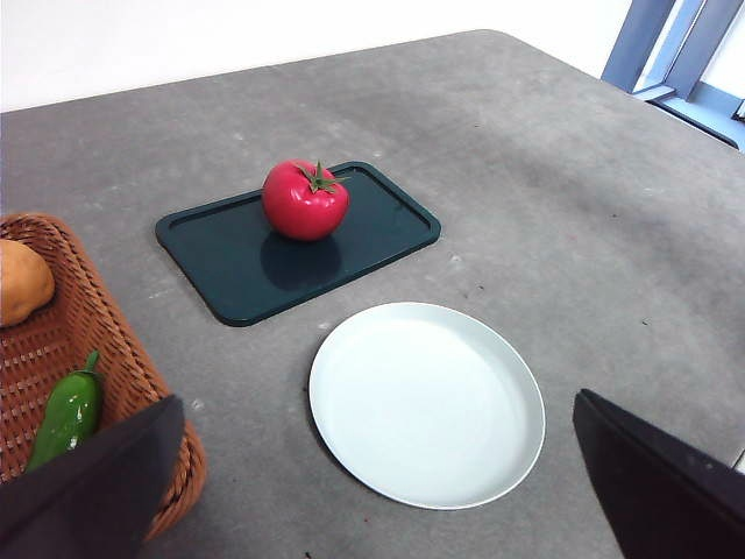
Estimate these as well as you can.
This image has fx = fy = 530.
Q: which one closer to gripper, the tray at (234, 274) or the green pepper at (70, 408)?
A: the green pepper
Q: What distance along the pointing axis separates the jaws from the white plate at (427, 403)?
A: 263 mm
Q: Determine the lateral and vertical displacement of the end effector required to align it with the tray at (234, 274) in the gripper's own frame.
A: left 140 mm / down 98 mm
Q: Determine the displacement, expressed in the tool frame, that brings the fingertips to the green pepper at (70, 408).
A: left 199 mm / down 124 mm / forward 184 mm
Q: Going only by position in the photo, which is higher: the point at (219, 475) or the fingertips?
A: the fingertips
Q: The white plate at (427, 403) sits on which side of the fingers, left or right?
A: right
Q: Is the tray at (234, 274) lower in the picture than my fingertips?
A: no
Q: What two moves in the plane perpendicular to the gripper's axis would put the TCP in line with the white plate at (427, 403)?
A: right 37 mm / down 174 mm
